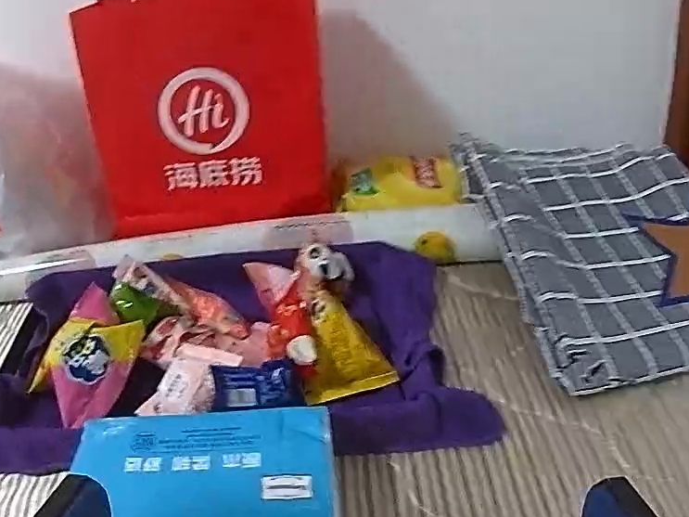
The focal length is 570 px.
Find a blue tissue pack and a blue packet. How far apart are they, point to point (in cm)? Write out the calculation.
Blue tissue pack: pixel (219, 492), depth ≈ 28.5 cm
Blue packet: pixel (261, 387), depth ≈ 37.3 cm
Difference across the image ≈ 4.7 cm
Depth difference = 37.3 - 28.5 = 8.8 cm
Straight-line distance = sqrt(difference across the image^2 + depth difference^2) = sqrt(4.7^2 + 8.8^2) = 10.0 cm
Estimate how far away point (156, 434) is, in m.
0.315
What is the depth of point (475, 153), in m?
0.527
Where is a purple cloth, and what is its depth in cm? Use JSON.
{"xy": [13, 429], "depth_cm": 37.6}
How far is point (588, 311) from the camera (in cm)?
43.2
